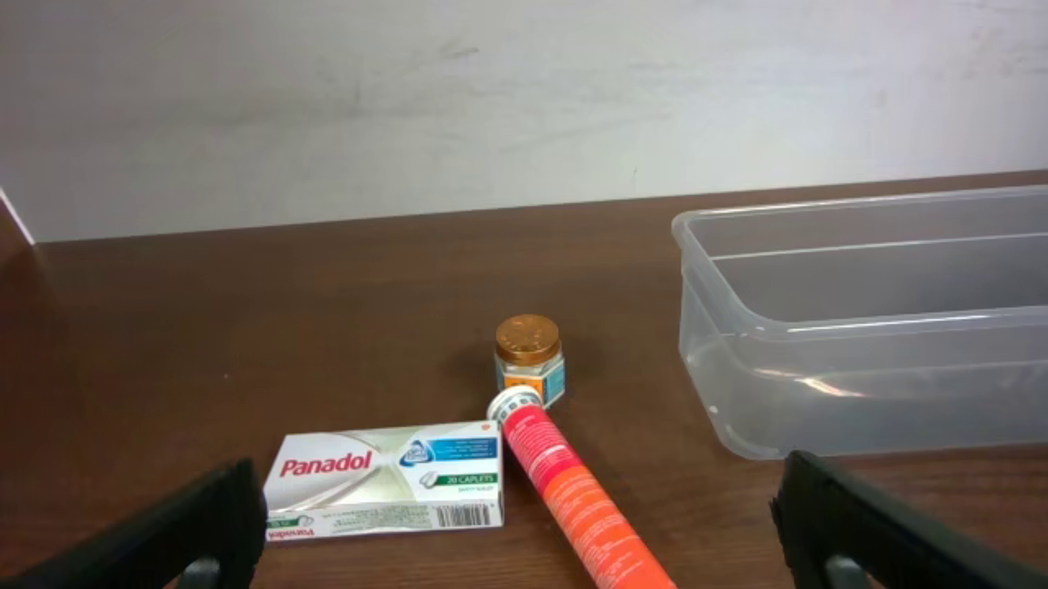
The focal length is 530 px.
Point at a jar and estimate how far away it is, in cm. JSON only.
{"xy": [529, 359], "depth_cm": 31.7}
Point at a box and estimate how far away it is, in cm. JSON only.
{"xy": [398, 480], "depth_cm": 26.6}
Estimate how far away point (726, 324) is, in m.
0.255
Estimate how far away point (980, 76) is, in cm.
56.8
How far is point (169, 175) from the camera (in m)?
0.595
